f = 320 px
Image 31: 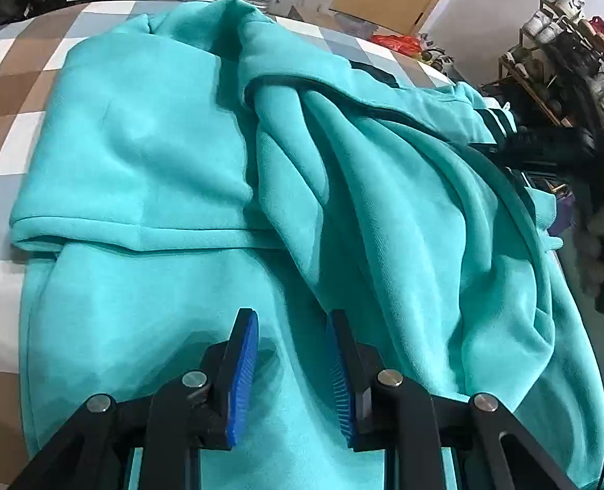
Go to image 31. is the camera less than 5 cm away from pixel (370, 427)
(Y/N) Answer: N
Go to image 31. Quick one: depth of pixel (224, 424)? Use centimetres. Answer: roughly 6.4 cm
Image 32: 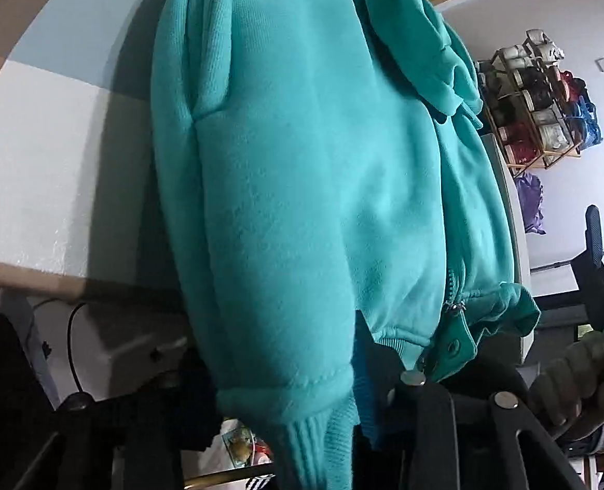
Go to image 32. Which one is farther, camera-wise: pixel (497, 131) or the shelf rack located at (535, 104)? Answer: pixel (497, 131)
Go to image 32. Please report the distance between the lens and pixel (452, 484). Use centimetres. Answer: roughly 4.3 cm
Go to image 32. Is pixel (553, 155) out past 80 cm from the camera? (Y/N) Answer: Y
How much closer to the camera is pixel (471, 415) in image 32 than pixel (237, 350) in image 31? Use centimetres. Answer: 2.3 cm
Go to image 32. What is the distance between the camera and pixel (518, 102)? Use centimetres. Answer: roughly 112.9 cm
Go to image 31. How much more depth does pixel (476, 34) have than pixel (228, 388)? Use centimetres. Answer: roughly 128.8 cm
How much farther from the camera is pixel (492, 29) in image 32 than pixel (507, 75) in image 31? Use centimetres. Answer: 24.8 cm
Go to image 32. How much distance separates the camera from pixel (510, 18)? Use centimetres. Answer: roughly 127.9 cm
